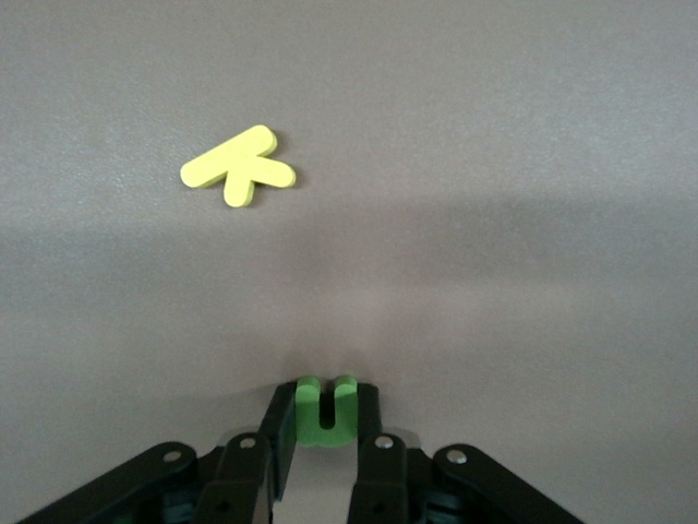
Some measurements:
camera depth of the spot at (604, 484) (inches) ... 6.4
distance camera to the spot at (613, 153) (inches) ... 5.7
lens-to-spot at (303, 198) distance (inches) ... 5.7
